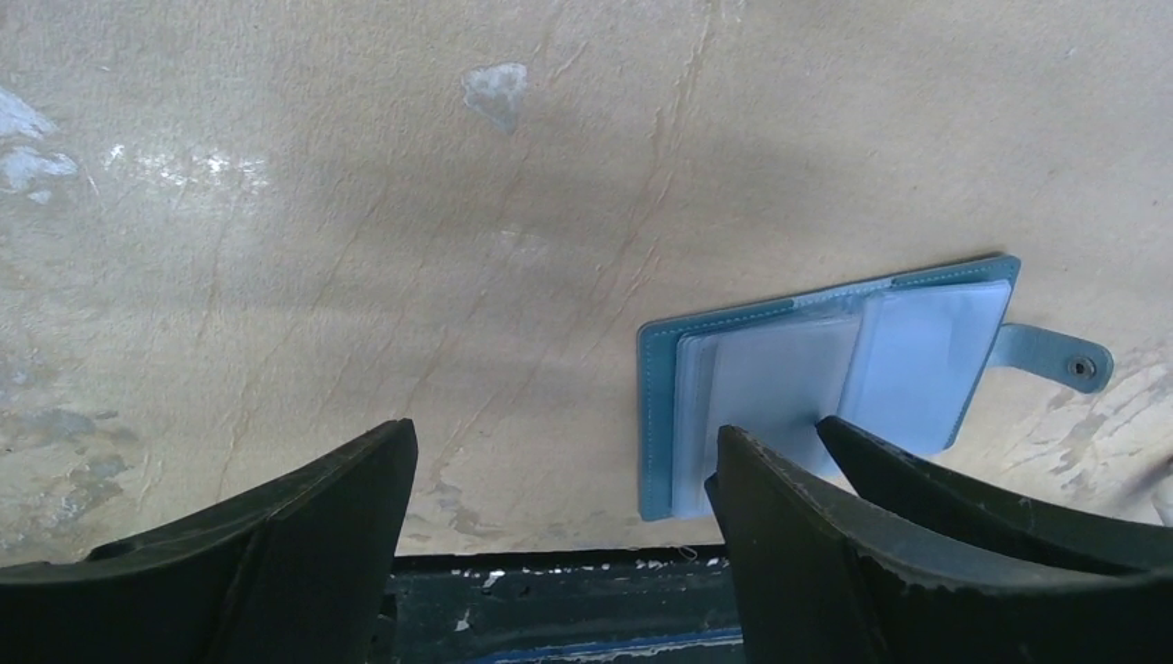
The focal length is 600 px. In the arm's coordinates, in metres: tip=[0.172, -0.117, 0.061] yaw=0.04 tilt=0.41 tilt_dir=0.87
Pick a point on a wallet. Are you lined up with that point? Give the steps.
Wallet: pixel (873, 352)
Where the gripper would land: (522, 327)
Gap right in the image ≈ 0.137 m
Gap up in the image ≈ -0.028 m
Image right, in the arm's axes = (cos(yaw), sin(yaw)) = (cos(0.04), sin(0.04)) = (0.999, 0.040)
Image up, in the arm's axes = (-sin(yaw), cos(yaw)) = (-0.040, 0.999)
Move = gap right · image right + gap up · image up = 0.137 · (0.999, 0.040) + (-0.028) · (-0.040, 0.999) = (0.138, -0.022) m
Goal = tip + move = (0.172, -0.117) + (0.138, -0.022) = (0.310, -0.139) m
Distance to move = √(0.138² + (-0.022)²) = 0.140 m
Lined up (within 0.02 m)? 0.140 ≥ 0.02, so no
